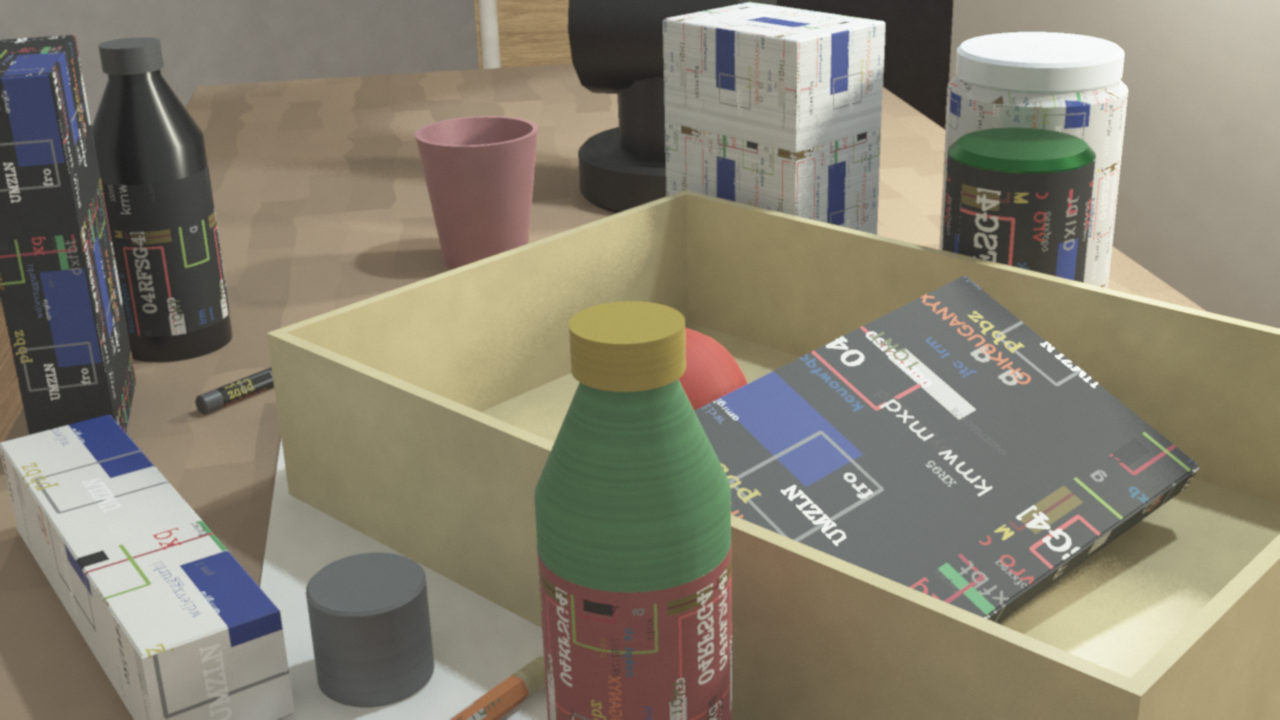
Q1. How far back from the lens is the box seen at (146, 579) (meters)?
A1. 0.495

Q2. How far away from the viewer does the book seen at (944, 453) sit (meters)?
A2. 0.550

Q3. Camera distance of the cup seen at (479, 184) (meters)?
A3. 0.868

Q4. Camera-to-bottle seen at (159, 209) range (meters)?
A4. 0.751

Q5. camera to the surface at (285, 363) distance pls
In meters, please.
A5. 0.605

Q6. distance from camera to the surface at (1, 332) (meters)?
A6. 2.842

